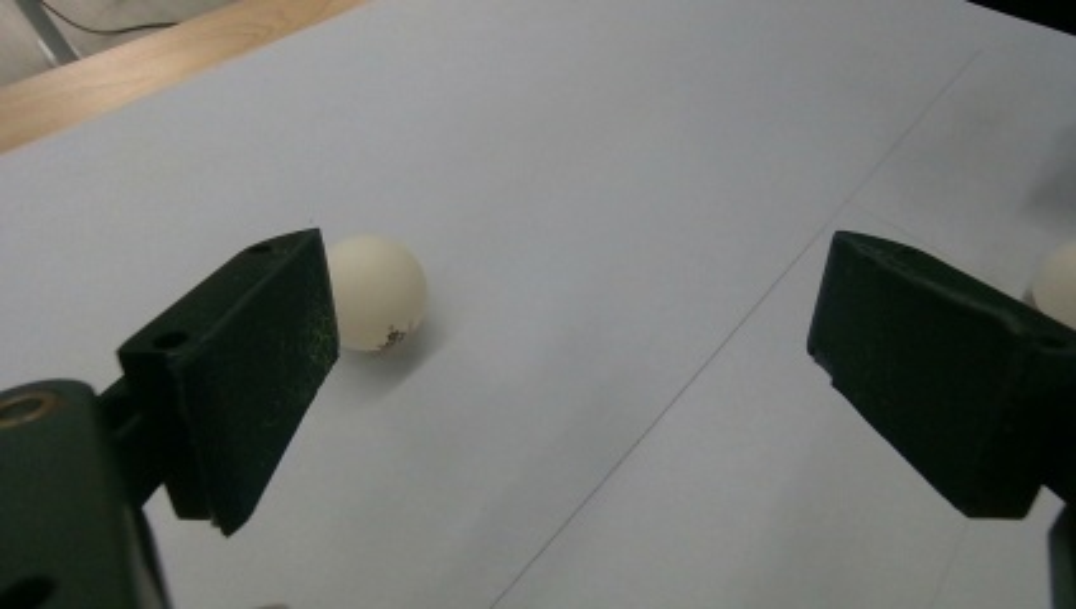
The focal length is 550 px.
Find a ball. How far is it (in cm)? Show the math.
Position in the image: (374, 270)
Edge pixels: (370, 237), (389, 347)
Size in the image = √((389 − 370)² + (347 − 237)²) = 112 px
Physical size ≈ 3.7 cm
Depth = focal length × physical size ÷ size in the image = 550 × 3.7 ÷ 112 = 18.2 cm
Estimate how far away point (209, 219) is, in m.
0.235
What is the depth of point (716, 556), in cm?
16.2
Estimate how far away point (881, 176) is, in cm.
26.9
